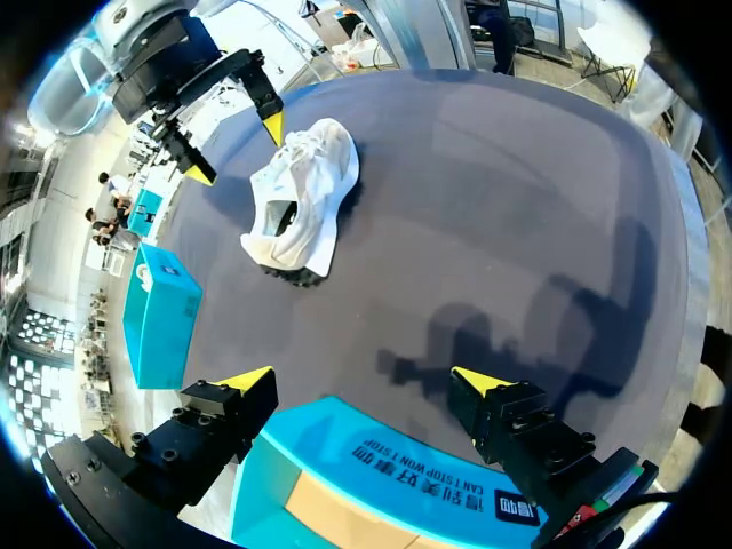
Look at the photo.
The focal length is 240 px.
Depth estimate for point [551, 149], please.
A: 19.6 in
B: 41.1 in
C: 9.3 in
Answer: C
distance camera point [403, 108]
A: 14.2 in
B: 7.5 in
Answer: A
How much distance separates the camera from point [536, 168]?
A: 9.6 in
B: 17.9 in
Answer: A
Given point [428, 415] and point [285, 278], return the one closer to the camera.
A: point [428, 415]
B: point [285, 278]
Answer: A
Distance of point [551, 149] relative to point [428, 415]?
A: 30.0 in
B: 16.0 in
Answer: B
